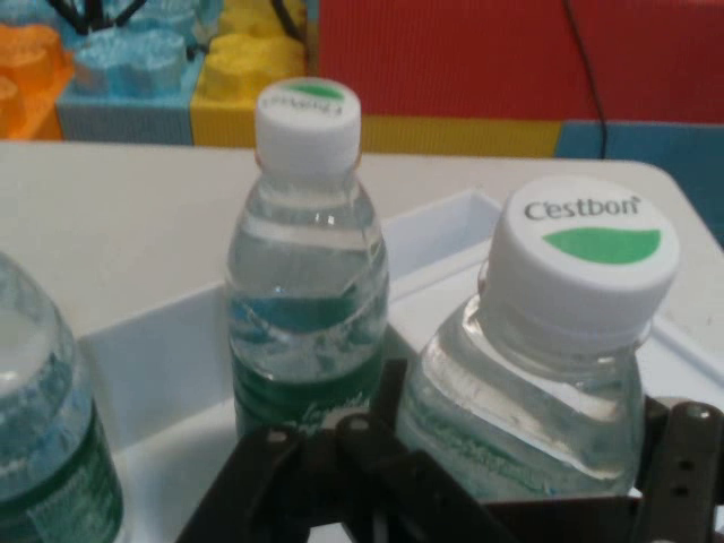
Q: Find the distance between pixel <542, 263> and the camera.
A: 12.6 centimeters
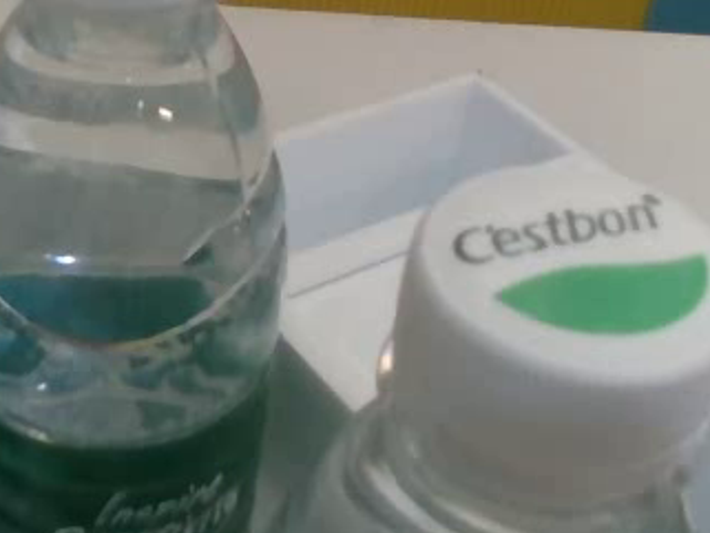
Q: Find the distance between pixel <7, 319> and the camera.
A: 21.2 centimeters
